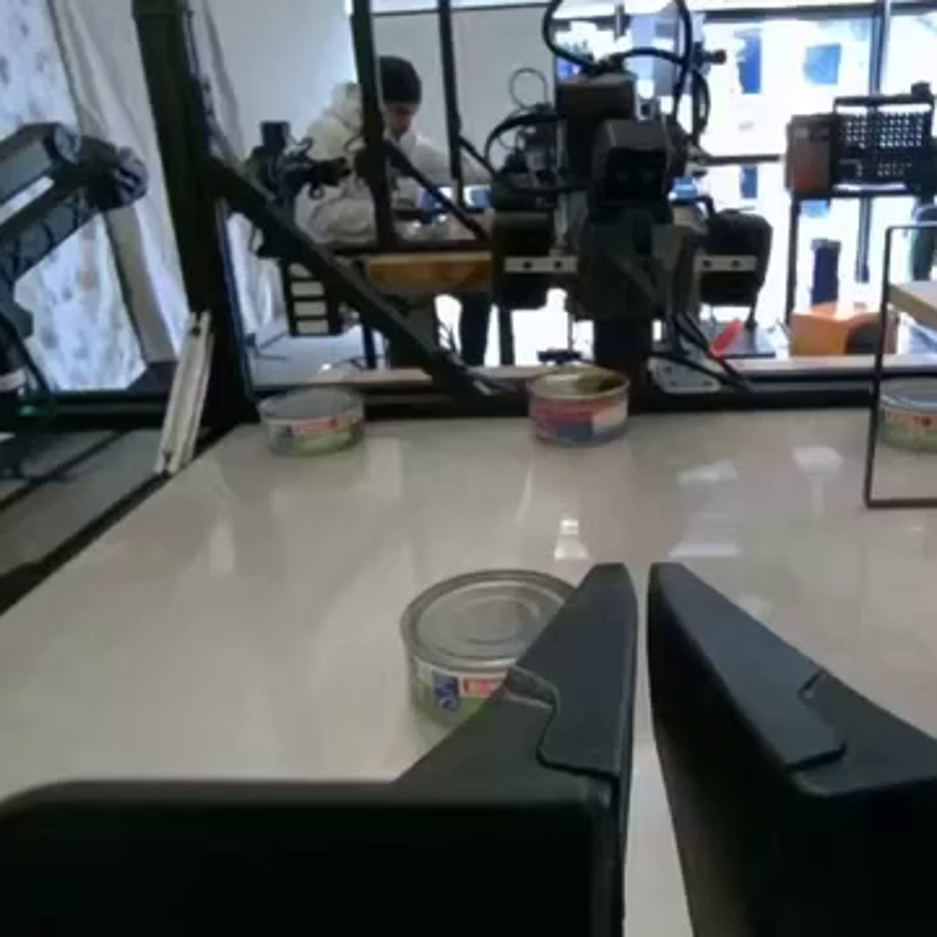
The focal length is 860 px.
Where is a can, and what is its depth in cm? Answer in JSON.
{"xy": [477, 620], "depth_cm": 38.6}
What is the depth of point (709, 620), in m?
0.09
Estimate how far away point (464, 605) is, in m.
0.39
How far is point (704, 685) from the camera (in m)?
0.08
